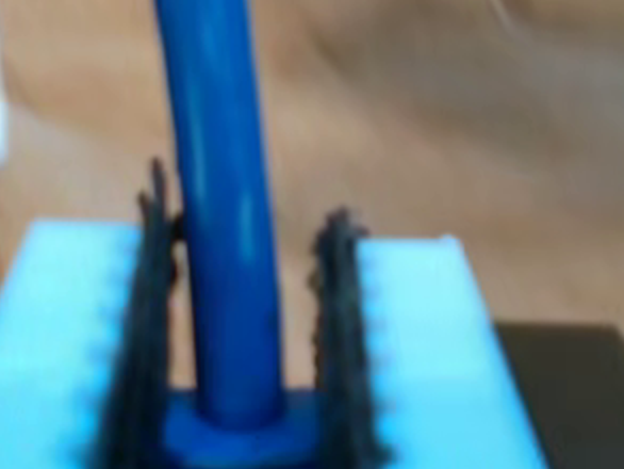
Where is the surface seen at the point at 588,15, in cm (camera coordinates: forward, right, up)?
(44.0, 9.2, 7.3)

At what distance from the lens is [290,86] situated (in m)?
0.459

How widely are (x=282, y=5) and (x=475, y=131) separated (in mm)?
81

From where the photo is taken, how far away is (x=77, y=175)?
1.573 feet

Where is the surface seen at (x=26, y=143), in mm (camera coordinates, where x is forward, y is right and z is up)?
(476, -105, 33)

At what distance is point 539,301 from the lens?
1.593 ft

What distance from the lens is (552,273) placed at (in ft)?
1.575

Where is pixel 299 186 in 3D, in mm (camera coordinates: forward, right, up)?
(474, -5, 18)

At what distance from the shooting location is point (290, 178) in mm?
473

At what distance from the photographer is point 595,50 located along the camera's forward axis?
17.49 inches

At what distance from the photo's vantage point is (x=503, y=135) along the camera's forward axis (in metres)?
0.460

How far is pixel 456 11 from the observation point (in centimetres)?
44.3

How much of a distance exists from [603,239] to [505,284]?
0.039m

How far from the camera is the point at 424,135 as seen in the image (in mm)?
462

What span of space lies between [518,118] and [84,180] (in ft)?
0.524

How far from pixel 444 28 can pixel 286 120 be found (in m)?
0.064
